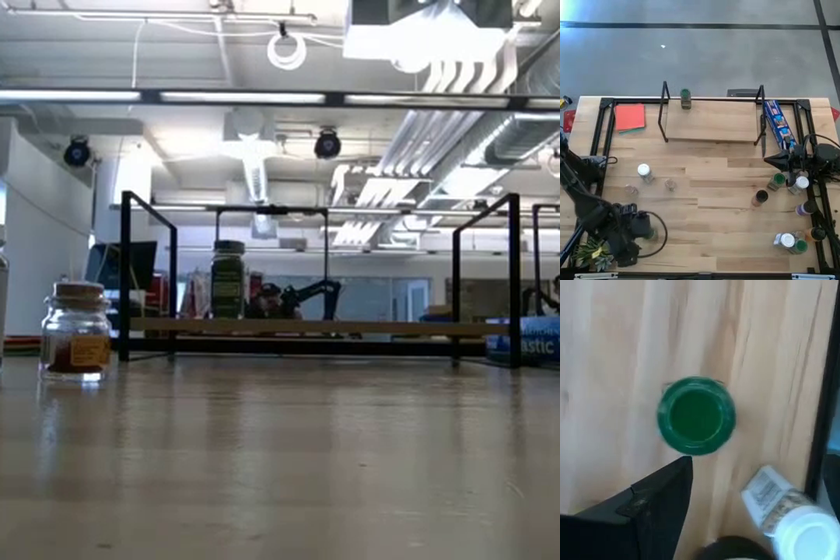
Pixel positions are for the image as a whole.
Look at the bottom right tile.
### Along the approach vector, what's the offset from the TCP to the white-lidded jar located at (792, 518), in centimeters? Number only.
4.2

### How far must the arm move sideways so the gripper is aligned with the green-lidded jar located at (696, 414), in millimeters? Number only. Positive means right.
-31

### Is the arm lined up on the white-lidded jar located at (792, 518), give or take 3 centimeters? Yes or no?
no

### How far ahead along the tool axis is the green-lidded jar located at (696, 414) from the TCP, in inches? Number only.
1.8

